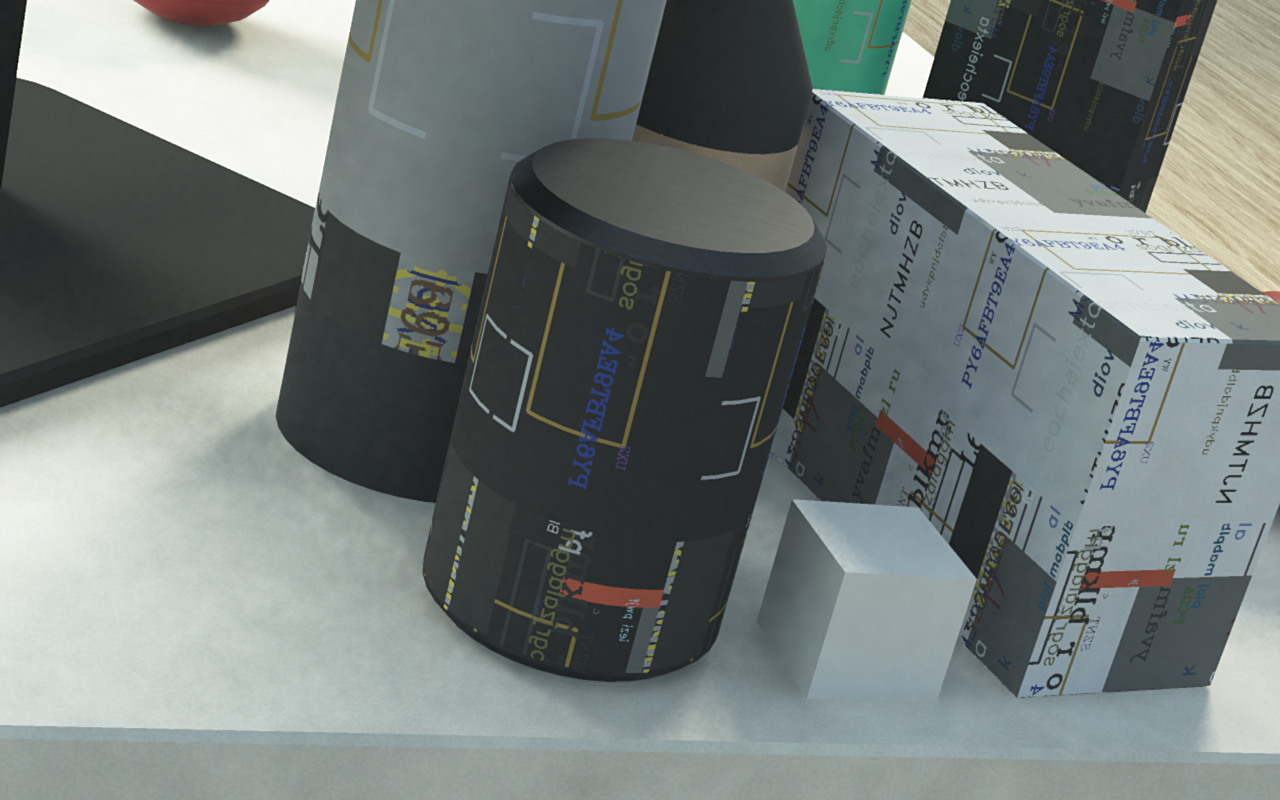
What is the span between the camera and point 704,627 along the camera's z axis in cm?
58.7

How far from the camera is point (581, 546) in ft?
1.839

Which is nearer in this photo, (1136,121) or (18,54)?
(18,54)

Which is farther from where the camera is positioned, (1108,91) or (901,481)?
(1108,91)

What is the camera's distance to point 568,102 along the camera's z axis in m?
0.603

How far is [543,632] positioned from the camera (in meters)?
0.570

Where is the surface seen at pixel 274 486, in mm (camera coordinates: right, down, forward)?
(-93, 22, 630)

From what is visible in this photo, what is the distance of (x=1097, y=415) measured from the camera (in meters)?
0.594

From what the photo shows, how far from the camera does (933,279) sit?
0.652 m

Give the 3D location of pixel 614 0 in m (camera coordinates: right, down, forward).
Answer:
(-0.006, -0.096, 0.597)

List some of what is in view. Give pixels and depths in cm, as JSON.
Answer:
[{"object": "cube", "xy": [864, 602], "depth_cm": 58.8}]

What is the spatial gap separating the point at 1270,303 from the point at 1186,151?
3.682m

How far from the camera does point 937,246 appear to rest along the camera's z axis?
65.1cm

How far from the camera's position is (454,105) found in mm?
599

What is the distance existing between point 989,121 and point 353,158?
20.1 cm

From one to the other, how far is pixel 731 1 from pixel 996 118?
103 millimetres

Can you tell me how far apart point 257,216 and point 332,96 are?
0.163 meters

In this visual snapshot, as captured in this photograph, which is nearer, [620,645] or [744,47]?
[620,645]
